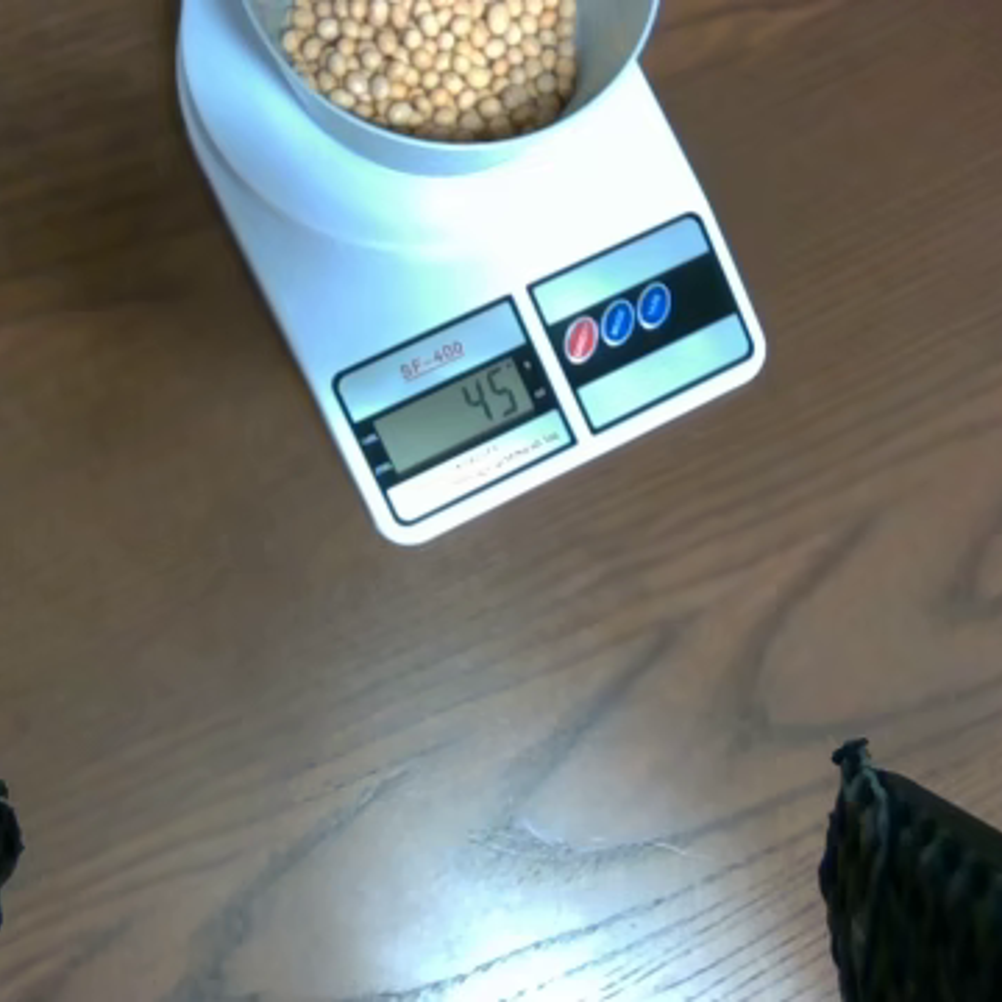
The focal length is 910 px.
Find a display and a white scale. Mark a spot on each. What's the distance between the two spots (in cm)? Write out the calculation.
Display: at (471, 404), depth ≈ 30.2 cm
White scale: at (510, 301), depth ≈ 30.3 cm
Difference in the image plane ≈ 3.7 cm
Depth difference = 30.3 − 30.2 = 0.1 cm
Straight-line distance = √(difference in the image plane² + depth difference²) = √(3.7² + 0.1²) = 3.7 cm
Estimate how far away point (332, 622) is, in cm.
31.1
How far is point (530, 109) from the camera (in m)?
0.277
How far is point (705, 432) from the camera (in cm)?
33.1
